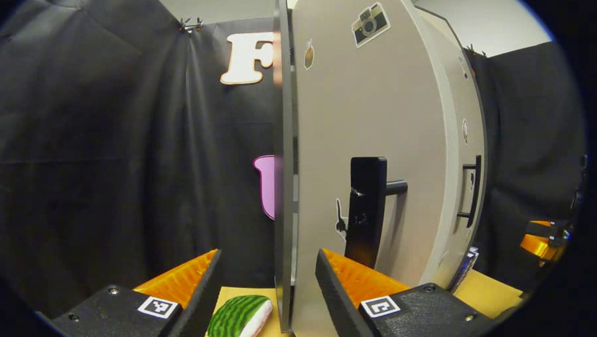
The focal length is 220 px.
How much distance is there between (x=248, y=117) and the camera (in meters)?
0.79

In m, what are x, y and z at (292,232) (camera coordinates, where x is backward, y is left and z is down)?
(-0.334, 0.007, 0.120)

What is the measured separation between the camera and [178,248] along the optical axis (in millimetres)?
704

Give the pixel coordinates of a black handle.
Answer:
(365, 208)

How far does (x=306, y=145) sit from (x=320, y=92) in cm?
8.8

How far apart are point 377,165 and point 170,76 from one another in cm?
85.0

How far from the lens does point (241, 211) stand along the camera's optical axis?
82.3 cm

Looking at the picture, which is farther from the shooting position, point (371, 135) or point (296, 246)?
point (296, 246)

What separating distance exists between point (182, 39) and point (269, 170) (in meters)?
0.78

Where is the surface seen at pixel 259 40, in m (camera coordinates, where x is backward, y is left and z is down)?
(-0.744, 0.150, -0.622)

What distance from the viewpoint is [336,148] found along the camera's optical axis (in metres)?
0.23

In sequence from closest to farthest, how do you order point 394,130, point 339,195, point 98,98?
point 394,130
point 339,195
point 98,98

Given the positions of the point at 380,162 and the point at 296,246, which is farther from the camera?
the point at 296,246

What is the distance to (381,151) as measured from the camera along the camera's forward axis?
0.16 metres

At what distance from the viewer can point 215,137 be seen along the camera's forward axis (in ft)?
2.57

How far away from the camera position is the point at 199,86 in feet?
2.48

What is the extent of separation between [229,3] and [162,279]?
1242 mm

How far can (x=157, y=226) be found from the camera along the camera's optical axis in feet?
1.91
